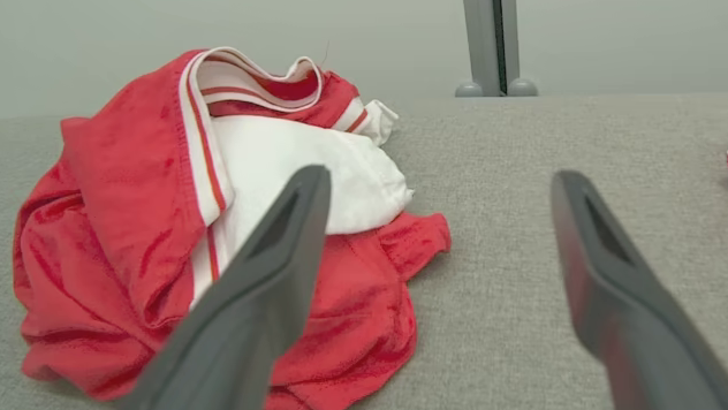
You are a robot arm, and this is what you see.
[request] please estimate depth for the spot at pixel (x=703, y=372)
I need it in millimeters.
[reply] 63
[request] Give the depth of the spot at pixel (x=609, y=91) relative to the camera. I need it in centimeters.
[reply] 66.9
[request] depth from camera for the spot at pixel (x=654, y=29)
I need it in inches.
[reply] 23.8
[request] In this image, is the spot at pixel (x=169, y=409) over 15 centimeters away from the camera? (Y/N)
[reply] N
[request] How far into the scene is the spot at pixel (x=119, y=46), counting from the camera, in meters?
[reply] 0.877
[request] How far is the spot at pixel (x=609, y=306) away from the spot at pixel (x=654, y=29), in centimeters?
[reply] 65.0
